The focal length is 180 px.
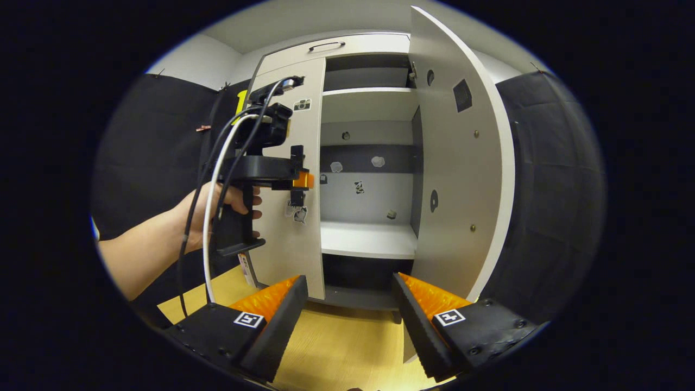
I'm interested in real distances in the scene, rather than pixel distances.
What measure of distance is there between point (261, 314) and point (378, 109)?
63.5 centimetres

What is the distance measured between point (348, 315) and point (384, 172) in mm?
633

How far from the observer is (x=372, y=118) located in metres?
0.616

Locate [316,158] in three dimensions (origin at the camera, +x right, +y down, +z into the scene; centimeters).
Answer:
(-7.1, -10.4, 37.5)

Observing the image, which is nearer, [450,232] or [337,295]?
[450,232]

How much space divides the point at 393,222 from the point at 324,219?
11.48 inches

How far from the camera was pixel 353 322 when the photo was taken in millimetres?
460

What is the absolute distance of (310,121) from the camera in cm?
36.1

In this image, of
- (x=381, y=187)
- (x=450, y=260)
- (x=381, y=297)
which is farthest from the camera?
(x=381, y=187)

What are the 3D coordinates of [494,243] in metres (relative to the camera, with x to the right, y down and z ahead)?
(0.119, 0.040, 0.101)

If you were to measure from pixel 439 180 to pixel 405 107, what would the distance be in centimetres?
37.7

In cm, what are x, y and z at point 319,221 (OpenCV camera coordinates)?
(-7.0, 5.8, 41.0)

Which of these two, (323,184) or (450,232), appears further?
(323,184)

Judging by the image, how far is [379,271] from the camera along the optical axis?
0.642m

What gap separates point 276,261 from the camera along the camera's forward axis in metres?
0.460

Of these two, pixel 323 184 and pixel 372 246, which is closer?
pixel 372 246

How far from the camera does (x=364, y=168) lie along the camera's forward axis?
677 millimetres

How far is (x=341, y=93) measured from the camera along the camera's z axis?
1.320ft

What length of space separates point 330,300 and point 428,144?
0.561 metres

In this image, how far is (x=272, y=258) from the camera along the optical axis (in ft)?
1.513

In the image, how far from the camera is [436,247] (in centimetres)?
25.0

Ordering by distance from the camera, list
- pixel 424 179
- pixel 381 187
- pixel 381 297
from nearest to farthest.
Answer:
pixel 424 179 → pixel 381 297 → pixel 381 187

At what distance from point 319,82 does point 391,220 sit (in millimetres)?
606
